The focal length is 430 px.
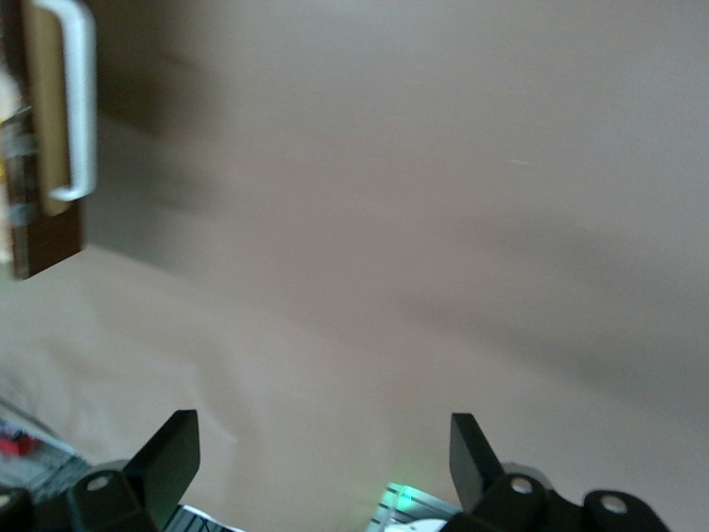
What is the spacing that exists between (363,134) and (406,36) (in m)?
0.099

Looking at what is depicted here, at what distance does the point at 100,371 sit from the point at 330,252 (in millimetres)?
452

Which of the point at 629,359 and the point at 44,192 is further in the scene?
the point at 629,359

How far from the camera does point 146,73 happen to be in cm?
47.5

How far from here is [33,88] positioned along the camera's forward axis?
35.1cm

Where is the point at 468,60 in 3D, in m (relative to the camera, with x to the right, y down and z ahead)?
(0.103, -0.194, 0.398)

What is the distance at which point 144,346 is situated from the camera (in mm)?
631

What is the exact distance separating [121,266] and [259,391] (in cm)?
25.8

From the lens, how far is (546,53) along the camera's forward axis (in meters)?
0.382

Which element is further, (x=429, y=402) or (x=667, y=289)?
(x=429, y=402)

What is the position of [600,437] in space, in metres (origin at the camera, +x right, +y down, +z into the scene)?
(0.293, 0.204, 0.511)

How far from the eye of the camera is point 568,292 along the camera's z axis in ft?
1.496

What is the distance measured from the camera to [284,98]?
1.478 ft

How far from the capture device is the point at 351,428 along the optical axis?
597mm

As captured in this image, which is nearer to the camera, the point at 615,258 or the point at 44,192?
the point at 44,192

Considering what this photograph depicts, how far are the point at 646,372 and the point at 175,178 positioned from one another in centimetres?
58.5

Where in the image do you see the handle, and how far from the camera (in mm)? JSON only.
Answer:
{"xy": [76, 99], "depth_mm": 364}

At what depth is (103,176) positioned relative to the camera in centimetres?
53.8
